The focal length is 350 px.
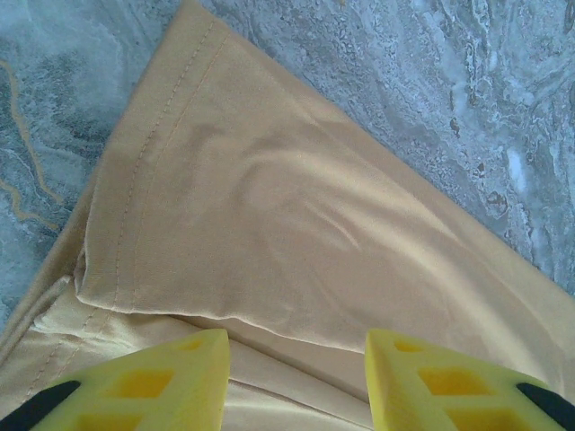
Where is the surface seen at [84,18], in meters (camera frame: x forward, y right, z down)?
(0.115, -0.069, -0.065)

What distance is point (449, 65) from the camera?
0.604 ft

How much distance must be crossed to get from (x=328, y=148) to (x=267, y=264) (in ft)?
0.191

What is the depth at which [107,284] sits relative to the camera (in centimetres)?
12.6

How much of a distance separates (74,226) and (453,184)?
0.187 m

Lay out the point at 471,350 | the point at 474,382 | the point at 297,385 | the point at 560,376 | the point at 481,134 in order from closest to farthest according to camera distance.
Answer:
the point at 474,382 → the point at 297,385 → the point at 481,134 → the point at 471,350 → the point at 560,376

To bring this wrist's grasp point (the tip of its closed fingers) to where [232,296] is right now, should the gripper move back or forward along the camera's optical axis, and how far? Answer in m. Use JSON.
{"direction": "forward", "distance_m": 0.056}

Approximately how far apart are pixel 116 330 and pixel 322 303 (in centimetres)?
9.1

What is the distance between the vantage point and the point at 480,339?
0.233m

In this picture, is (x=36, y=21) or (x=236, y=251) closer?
(x=36, y=21)

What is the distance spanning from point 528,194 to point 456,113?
0.089 m

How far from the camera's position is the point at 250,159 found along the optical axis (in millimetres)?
146

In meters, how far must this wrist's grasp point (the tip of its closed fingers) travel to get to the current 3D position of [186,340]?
0.029

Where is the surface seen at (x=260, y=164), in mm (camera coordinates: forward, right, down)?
(149, -13, -22)

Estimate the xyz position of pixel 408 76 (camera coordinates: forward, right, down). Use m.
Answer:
(0.174, 0.058, -0.069)

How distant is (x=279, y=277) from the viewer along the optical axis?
16.0 cm

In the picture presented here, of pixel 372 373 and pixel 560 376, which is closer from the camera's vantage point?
pixel 372 373

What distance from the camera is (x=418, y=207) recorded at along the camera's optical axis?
187 millimetres

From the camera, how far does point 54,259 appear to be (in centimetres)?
12.3

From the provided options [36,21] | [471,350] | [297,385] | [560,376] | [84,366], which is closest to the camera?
[36,21]

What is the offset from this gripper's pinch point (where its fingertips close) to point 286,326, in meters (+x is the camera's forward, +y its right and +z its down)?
(0.072, -0.004, 0.017)

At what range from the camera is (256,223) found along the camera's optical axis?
153 mm

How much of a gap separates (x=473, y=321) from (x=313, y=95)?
17.8cm

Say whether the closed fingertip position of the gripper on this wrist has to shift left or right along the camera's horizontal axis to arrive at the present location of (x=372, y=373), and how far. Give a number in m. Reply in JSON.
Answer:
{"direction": "right", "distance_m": 0.018}

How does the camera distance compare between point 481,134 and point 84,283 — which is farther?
point 481,134

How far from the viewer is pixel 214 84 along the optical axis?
0.440ft

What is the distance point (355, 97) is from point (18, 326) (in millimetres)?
162
